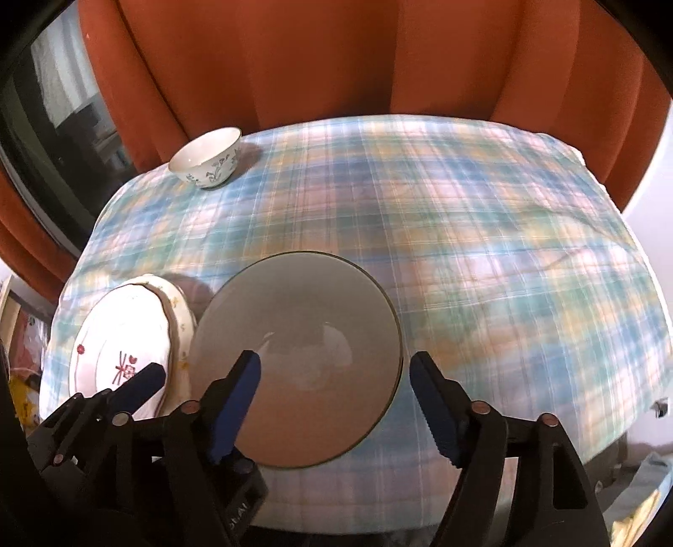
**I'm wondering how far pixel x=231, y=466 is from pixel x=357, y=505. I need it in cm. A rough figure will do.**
around 15 cm

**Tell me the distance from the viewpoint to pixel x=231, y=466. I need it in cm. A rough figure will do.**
around 7 cm

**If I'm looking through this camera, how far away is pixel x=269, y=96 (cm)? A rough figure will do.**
around 38 cm

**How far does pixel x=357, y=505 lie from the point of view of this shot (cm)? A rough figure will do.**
around 15 cm

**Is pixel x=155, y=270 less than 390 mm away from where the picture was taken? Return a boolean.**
true

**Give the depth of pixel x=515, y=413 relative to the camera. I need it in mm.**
around 167 mm

